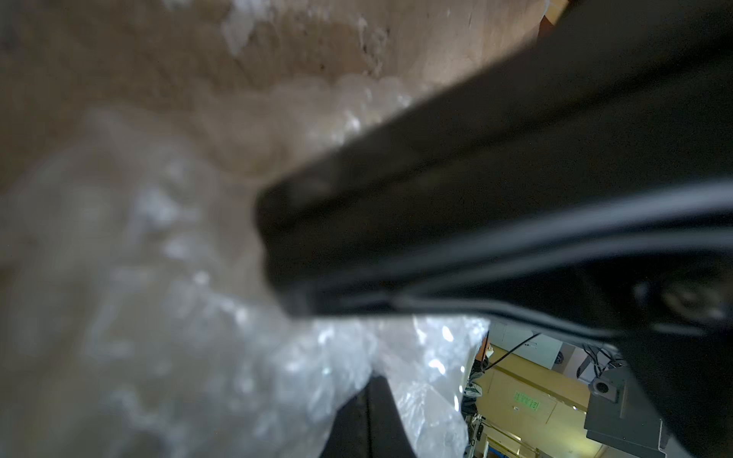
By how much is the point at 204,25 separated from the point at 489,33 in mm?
207

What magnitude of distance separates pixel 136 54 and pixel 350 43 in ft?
0.166

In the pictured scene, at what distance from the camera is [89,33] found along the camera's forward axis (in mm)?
33

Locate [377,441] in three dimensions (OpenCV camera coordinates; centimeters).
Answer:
(0.3, 4.7, 5.9)

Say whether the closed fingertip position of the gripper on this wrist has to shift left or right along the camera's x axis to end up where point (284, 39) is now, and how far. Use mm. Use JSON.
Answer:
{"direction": "left", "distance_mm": 17}

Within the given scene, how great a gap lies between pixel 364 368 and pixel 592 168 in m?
0.076

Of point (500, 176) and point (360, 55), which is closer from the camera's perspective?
point (500, 176)

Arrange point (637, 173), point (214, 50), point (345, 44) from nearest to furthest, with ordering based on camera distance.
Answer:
1. point (637, 173)
2. point (214, 50)
3. point (345, 44)

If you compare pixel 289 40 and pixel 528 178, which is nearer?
pixel 528 178

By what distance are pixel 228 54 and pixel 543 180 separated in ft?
0.177

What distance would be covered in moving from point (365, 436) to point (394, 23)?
0.369 feet

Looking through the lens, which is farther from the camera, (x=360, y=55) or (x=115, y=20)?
(x=360, y=55)

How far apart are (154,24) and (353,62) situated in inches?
1.90

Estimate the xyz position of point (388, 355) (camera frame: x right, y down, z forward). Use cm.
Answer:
(0.8, 4.3, 9.0)

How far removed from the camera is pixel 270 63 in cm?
5.3

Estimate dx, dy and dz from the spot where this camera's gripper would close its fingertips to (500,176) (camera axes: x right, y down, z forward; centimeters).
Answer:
(1.5, -5.6, -6.6)

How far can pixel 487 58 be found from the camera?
19.6 centimetres

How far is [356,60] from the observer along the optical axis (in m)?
0.074

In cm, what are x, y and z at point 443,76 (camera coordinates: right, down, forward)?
(4.0, -7.2, 13.1)

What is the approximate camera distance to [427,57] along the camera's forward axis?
0.112m

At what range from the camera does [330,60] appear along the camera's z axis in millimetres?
66

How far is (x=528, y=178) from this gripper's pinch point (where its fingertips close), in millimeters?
89

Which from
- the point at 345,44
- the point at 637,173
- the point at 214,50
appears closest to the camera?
the point at 637,173

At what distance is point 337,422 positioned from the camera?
0.211ft

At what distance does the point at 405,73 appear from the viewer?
0.099 meters

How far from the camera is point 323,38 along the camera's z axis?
2.47 inches
